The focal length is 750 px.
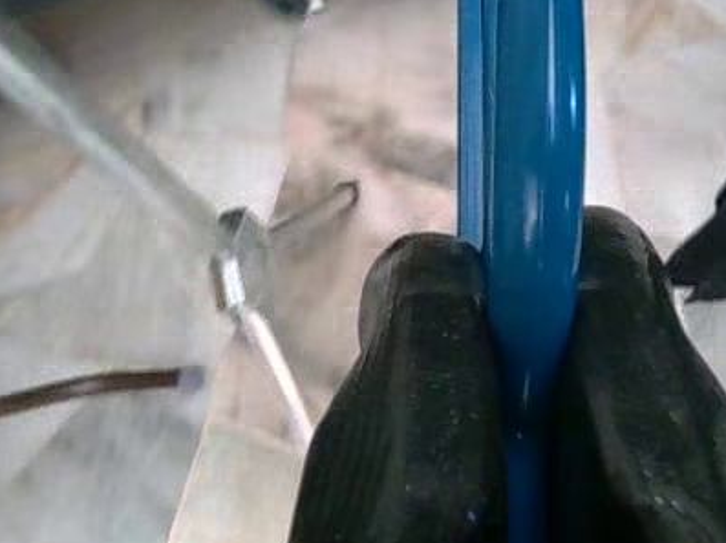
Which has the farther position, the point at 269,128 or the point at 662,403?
the point at 269,128

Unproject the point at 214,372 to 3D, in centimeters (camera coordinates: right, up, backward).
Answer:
(-16.2, -11.0, -86.6)

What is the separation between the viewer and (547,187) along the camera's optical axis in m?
0.067

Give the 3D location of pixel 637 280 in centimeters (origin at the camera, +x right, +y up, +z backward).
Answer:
(2.7, -0.1, -7.0)

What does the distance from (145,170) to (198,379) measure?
0.472 m

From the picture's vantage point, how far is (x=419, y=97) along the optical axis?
94.2 cm

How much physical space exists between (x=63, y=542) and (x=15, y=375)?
0.206 m

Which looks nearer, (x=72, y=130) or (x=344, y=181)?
(x=72, y=130)

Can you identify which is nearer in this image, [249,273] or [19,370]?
[249,273]

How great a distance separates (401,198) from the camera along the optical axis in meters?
0.890

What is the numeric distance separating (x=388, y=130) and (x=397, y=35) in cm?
15.5

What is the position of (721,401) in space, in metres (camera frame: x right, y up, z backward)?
(0.030, -0.011, -0.060)

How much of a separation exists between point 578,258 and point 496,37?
0.075 ft

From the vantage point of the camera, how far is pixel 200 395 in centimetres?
85.9

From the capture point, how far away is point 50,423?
895mm

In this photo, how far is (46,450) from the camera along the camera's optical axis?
0.884 metres

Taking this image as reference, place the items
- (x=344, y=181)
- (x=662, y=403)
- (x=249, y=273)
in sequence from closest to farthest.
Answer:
(x=662, y=403)
(x=249, y=273)
(x=344, y=181)

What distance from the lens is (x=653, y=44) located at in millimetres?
882

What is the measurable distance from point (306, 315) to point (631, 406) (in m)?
0.809

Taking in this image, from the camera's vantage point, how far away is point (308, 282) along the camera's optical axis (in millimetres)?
878

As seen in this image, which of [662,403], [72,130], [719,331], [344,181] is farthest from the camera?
[344,181]

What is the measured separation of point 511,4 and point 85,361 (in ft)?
3.010

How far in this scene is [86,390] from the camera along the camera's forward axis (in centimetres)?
79.3
